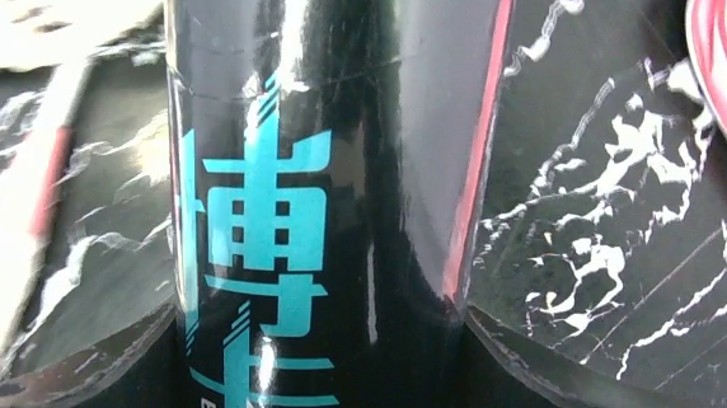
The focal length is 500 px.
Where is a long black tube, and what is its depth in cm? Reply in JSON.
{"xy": [336, 48], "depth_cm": 7.2}
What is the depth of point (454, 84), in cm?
7.8
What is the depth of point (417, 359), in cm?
8.9
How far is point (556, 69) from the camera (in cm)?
20.5
